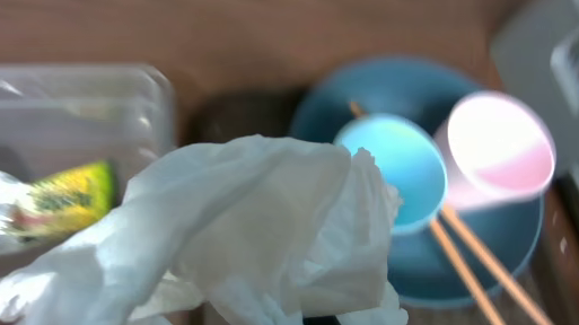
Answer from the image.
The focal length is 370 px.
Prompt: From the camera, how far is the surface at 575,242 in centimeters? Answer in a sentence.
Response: Seen from the camera, the surface at 575,242 lies at a depth of 33 centimeters.

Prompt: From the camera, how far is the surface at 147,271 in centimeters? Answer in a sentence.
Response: Seen from the camera, the surface at 147,271 lies at a depth of 9 centimeters.

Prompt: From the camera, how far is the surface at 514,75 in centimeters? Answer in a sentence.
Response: Seen from the camera, the surface at 514,75 lies at a depth of 38 centimeters.

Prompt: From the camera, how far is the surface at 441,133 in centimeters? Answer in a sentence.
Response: Seen from the camera, the surface at 441,133 lies at a depth of 25 centimeters.

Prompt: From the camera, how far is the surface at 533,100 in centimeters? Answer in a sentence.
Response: Seen from the camera, the surface at 533,100 lies at a depth of 35 centimeters.

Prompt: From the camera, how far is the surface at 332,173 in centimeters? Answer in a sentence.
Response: Seen from the camera, the surface at 332,173 lies at a depth of 9 centimeters.

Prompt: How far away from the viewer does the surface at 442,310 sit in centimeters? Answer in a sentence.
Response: In camera coordinates, the surface at 442,310 has a depth of 29 centimeters.

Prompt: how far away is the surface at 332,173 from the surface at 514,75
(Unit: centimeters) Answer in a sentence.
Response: Taking depth into account, the surface at 514,75 and the surface at 332,173 are 37 centimeters apart.

